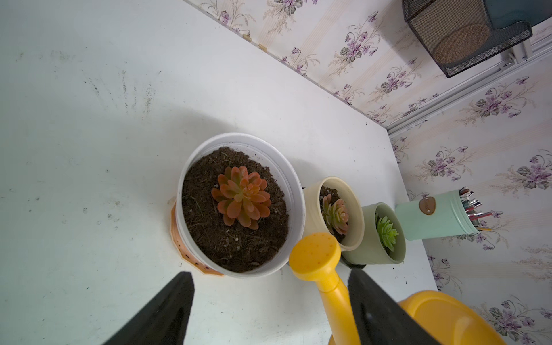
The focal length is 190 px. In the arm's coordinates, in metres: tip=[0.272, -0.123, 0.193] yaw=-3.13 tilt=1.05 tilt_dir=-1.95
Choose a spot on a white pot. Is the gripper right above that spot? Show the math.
White pot: at (254, 146)
Where the gripper would land: (221, 277)
Error right in the picture ~ 0.027 m
Error up in the picture ~ 0.126 m
Picture right, in the arm's axes = (cos(yaw), sin(yaw)) = (cos(-3.13), sin(-3.13)) = (-1.000, -0.012)
Picture up, in the arm's axes = (-sin(yaw), cos(yaw)) = (0.012, -1.000)
Move = error right * picture right + error up * picture up = 0.027 * (-1.000, -0.012) + 0.126 * (0.012, -1.000) = (-0.025, -0.126) m
New position = tip + move = (0.272, -0.123) + (-0.025, -0.126) = (0.247, -0.249) m
Length of the move = sqrt((-0.025)**2 + (-0.126)**2) = 0.128 m
Lined up (within 0.02 m)? 0.128 >= 0.02, so no
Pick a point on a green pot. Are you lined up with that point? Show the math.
Green pot: at (371, 253)
Where the gripper would land: (221, 277)
Error right in the picture ~ 0.282 m
Error up in the picture ~ 0.031 m
Picture right, in the arm's axes = (cos(yaw), sin(yaw)) = (cos(-3.13), sin(-3.13)) = (-1.000, -0.012)
Picture up, in the arm's axes = (-sin(yaw), cos(yaw)) = (0.012, -1.000)
Move = error right * picture right + error up * picture up = 0.282 * (-1.000, -0.012) + 0.031 * (0.012, -1.000) = (-0.282, -0.034) m
New position = tip + move = (0.272, -0.123) + (-0.282, -0.034) = (-0.010, -0.157) m
Length of the move = sqrt((-0.282)**2 + (-0.034)**2) = 0.284 m
Lined up (within 0.02 m)? 0.284 >= 0.02, so no
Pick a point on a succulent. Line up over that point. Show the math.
Succulent: at (242, 198)
Where the gripper would land: (221, 277)
Error right in the picture ~ 0.015 m
Error up in the picture ~ 0.064 m
Picture right, in the arm's axes = (cos(yaw), sin(yaw)) = (cos(-3.13), sin(-3.13)) = (-1.000, -0.012)
Picture up, in the arm's axes = (-sin(yaw), cos(yaw)) = (0.012, -1.000)
Move = error right * picture right + error up * picture up = 0.015 * (-1.000, -0.012) + 0.064 * (0.012, -1.000) = (-0.014, -0.064) m
New position = tip + move = (0.272, -0.123) + (-0.014, -0.064) = (0.258, -0.187) m
Length of the move = sqrt((-0.014)**2 + (-0.064)**2) = 0.066 m
Lined up before the move (within 0.02 m)? 0.066 >= 0.02, so no
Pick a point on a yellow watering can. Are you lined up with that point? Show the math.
Yellow watering can: at (447, 324)
Where the gripper would land: (221, 277)
Error right in the picture ~ 0.139 m
Error up in the picture ~ -0.029 m
Picture right, in the arm's axes = (cos(yaw), sin(yaw)) = (cos(-3.13), sin(-3.13)) = (-1.000, -0.012)
Picture up, in the arm's axes = (-sin(yaw), cos(yaw)) = (0.012, -1.000)
Move = error right * picture right + error up * picture up = 0.139 * (-1.000, -0.012) + (-0.029) * (0.012, -1.000) = (-0.139, 0.027) m
New position = tip + move = (0.272, -0.123) + (-0.139, 0.027) = (0.133, -0.096) m
Length of the move = sqrt((-0.139)**2 + 0.027**2) = 0.142 m
Lined up (within 0.02 m)? 0.142 >= 0.02, so no
